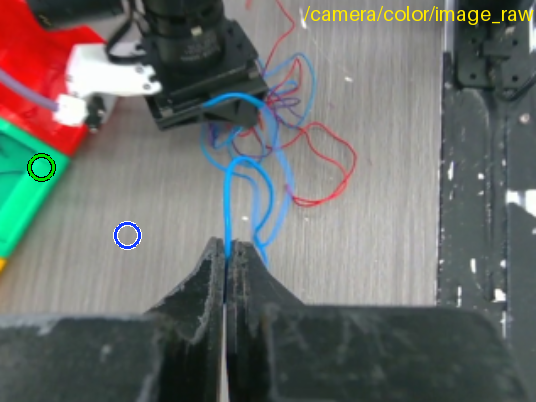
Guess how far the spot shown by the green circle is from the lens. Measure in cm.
37.8
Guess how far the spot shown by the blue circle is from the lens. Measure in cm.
40.5
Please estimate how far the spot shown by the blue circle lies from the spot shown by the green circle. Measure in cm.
10.9
